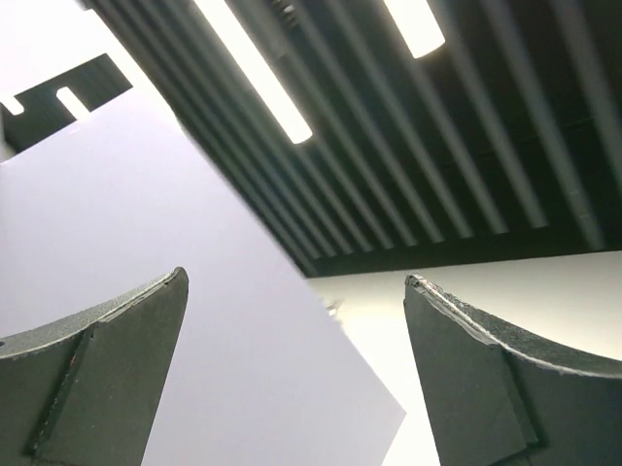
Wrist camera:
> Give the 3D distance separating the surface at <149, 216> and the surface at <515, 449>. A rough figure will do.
84 cm
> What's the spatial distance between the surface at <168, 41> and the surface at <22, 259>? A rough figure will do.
169 cm
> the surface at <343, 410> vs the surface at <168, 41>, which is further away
the surface at <168, 41>
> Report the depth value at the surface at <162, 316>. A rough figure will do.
13 cm
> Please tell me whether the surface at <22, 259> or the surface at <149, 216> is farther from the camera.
the surface at <149, 216>
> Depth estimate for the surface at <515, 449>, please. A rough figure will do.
7 cm
